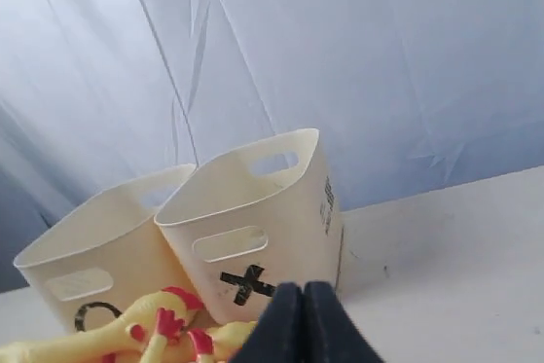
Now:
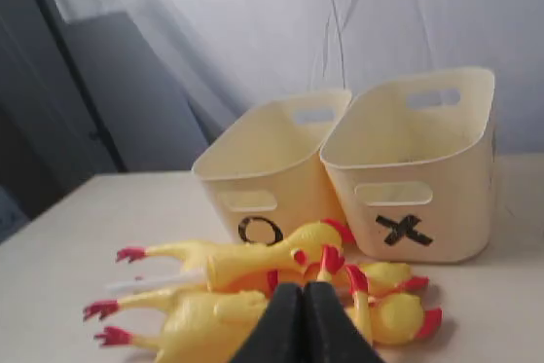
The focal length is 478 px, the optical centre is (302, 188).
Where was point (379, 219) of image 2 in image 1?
[223, 276]
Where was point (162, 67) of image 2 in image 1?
[6, 178]
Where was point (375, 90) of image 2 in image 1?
[217, 160]
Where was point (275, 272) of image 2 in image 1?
[112, 355]
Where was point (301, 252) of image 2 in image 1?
[138, 327]
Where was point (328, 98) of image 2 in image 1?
[174, 175]
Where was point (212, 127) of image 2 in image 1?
hidden
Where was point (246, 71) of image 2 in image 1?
[96, 167]
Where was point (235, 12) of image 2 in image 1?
[76, 109]
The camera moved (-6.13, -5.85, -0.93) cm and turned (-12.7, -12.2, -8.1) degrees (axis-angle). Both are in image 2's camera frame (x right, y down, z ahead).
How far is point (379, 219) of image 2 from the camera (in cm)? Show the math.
Same point in image 1: (223, 276)
Lens distortion: small
Without the rotation = (223, 276) rotated by (12.7, 12.2, 8.1) degrees = (322, 164)
Shift in x = 322 - 379 = -57 px
Pixels from centre = 322 - 302 = 20 px
Depth = (focal length × move right - pixels from centre × move ahead) / shift = (478 × (-6.13) - 20 × (-0.93)) / (-57) = (-2930.14 - (-18.6)) / (-57) = -2911.54 / (-57) = 51.1 cm
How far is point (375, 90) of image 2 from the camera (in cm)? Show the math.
Same point in image 1: (217, 160)
Lens distortion: small
Without the rotation = (217, 160) rotated by (12.7, 12.2, 8.1) degrees = (331, 47)
Shift in x = 331 - 375 = -44 px
Pixels from centre = 331 - 302 = 29 px
Depth = (focal length × move right - pixels from centre × move ahead) / shift = (478 × (-6.13) - 29 × (-0.93)) / (-44) = (-2930.14 - (-26.97)) / (-44) = -2903.17 / (-44) = 66.0 cm
